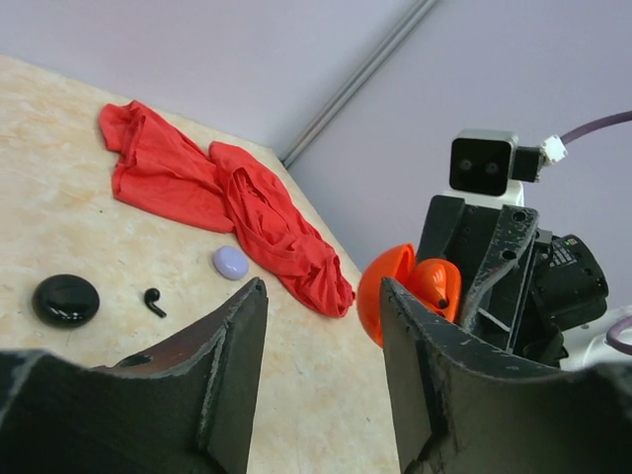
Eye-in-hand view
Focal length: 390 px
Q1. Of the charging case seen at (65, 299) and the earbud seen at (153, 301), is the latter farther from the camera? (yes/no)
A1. Yes

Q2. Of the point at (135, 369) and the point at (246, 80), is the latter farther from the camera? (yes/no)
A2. Yes

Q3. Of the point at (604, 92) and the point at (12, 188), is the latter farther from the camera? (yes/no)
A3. No

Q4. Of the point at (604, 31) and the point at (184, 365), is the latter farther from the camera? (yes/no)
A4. No

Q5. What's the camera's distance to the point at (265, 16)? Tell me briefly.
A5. I'd estimate 658 mm.

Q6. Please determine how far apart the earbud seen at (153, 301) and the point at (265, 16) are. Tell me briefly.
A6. ~526 mm

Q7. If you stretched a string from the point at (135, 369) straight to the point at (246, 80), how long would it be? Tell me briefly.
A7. About 768 mm.

